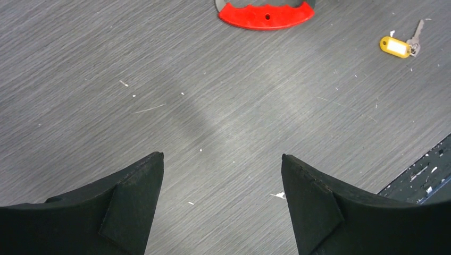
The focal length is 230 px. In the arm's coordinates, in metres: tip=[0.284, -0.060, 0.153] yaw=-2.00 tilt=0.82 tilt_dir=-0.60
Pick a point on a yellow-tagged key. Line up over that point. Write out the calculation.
Yellow-tagged key: pixel (395, 47)
Where the gripper would land: (203, 135)
Error right in the picture ≈ 0.270 m
Error up in the picture ≈ 0.121 m
Picture right, in the arm's axes = (cos(yaw), sin(yaw)) = (cos(-2.00), sin(-2.00)) = (-0.416, -0.909)
Picture up, in the arm's axes = (-sin(yaw), cos(yaw)) = (0.909, -0.416)
Move = error right · picture right + error up · picture up = 0.270 · (-0.416, -0.909) + 0.121 · (0.909, -0.416) = (-0.002, -0.296) m
New position = tip + move = (0.284, -0.060) + (-0.002, -0.296) = (0.282, -0.356) m
Distance to move = √((-0.002)² + (-0.296)²) = 0.296 m
Lined up to begin with (within 0.02 m)? 0.296 ≥ 0.02, so no
